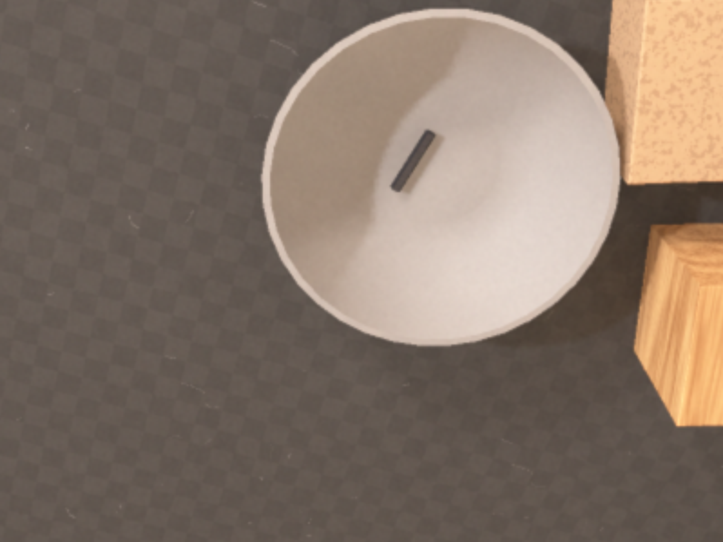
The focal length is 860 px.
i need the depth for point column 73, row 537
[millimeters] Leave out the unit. 468
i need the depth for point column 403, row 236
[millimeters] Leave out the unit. 387
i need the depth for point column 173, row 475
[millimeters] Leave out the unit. 451
